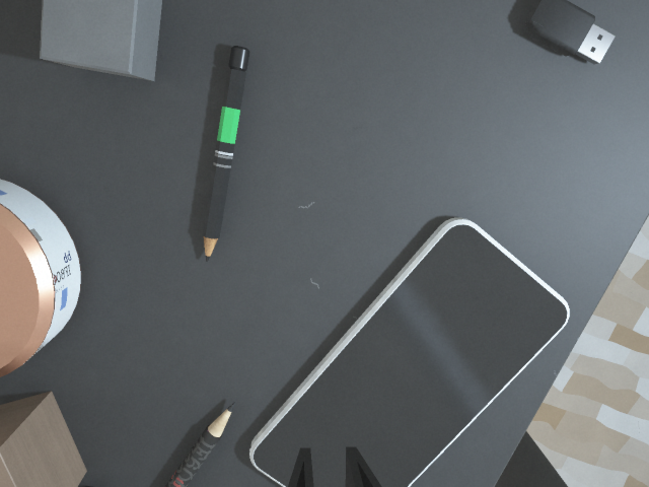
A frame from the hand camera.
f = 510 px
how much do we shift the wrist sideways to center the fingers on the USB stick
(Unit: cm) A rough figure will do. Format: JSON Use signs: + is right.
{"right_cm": 10}
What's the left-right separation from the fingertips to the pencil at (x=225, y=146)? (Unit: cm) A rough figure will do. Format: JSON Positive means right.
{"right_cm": -4}
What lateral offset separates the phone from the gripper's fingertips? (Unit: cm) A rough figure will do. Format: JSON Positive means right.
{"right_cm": 5}
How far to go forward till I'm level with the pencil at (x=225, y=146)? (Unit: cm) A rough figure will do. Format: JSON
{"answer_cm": 9}
